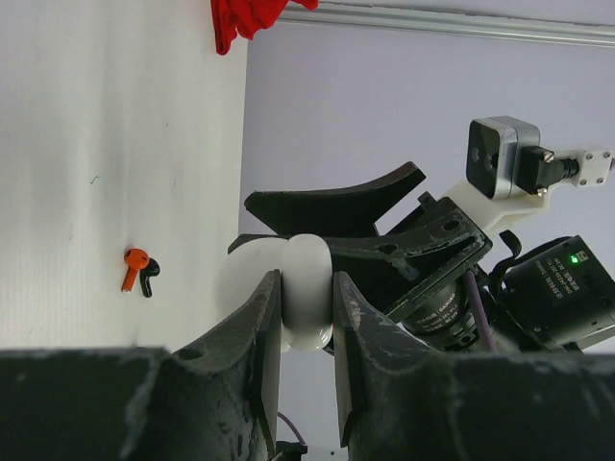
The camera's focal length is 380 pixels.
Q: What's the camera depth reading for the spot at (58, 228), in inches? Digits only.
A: 7
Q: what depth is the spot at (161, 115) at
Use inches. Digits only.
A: 12
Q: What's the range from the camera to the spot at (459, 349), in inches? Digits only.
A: 9
